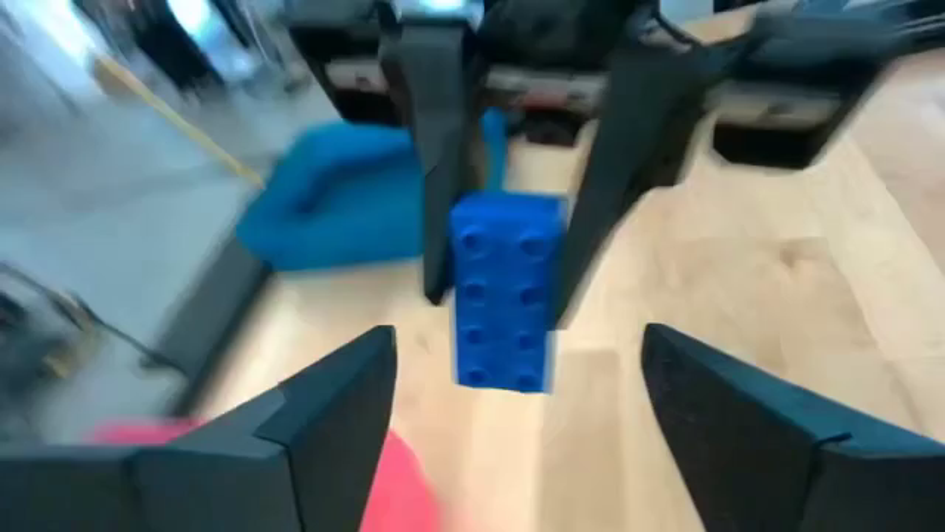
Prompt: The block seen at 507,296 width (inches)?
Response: 1

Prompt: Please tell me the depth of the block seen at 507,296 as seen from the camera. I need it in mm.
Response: 145

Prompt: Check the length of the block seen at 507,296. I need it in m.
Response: 0.06

